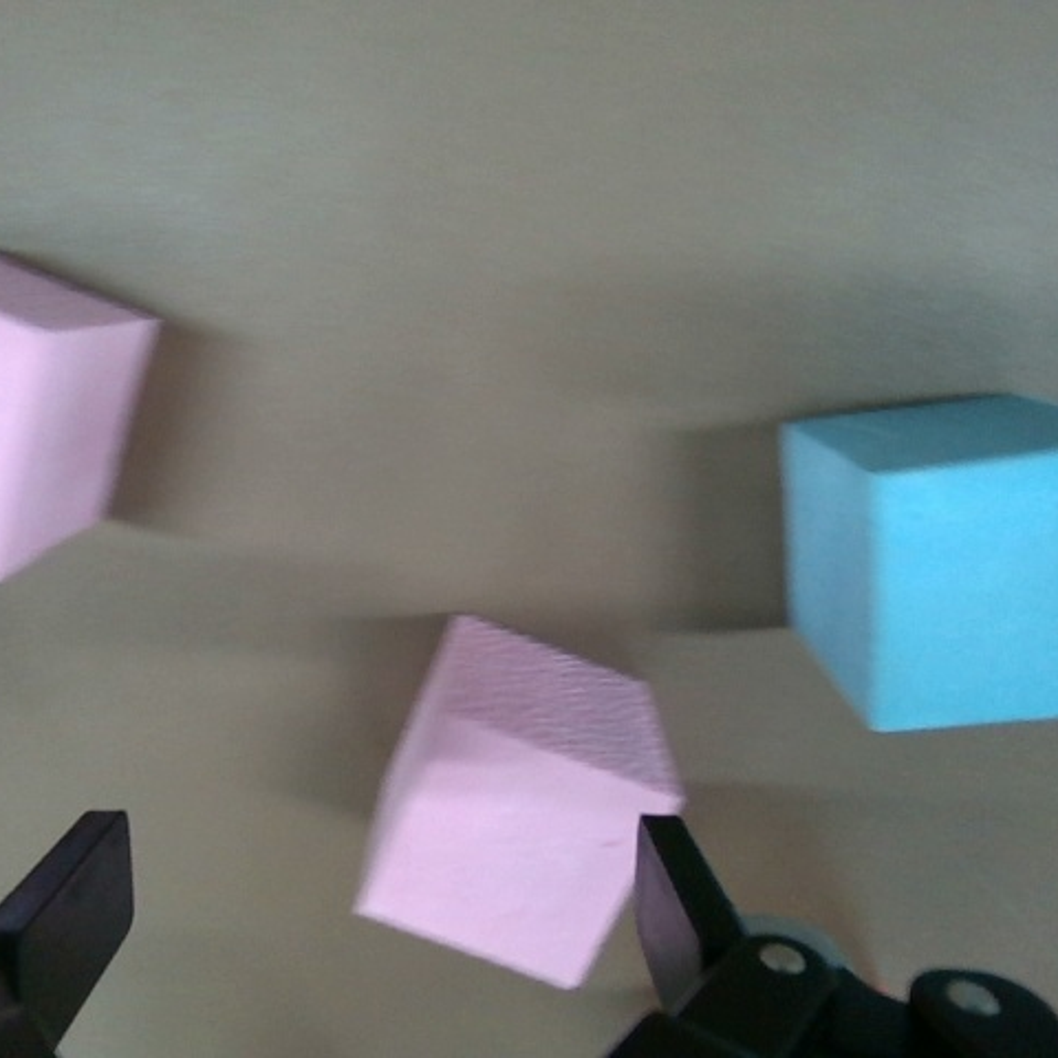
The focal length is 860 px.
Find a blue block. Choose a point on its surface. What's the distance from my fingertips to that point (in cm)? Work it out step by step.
Where the fingertips would meet: at (383, 861), depth ≈ 16.4 cm
Blue block: at (959, 560), depth ≈ 17.7 cm
Forward = object depth − fingertip depth = 17.7 − 16.4 = 1.3 cm
Right of the fingertips ≈ 12.0 cm
Down from the fingertips ≈ -5.8 cm
Total distance = √(forward² + right² + down²) = √(1.3² + 12.0² + (-5.8)²) = 13.4 cm
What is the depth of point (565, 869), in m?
0.206
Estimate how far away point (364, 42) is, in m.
0.209
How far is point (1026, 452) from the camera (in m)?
0.173
